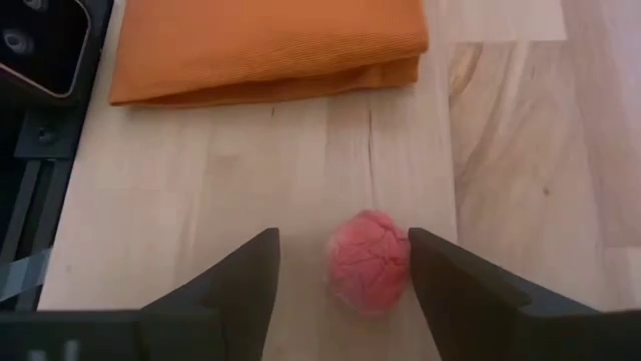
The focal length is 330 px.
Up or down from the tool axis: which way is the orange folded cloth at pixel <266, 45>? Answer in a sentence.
In the gripper's frame, the vertical direction toward the orange folded cloth at pixel <266, 45> is up.

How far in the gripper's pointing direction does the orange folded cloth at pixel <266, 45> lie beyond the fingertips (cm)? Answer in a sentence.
In the gripper's forward direction, the gap from the tips to the orange folded cloth at pixel <266, 45> measures 1.8 cm.

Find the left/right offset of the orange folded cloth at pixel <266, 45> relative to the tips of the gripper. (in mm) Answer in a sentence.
Seen from the wrist camera, the orange folded cloth at pixel <266, 45> is offset from the fingertips by 27 mm to the left.

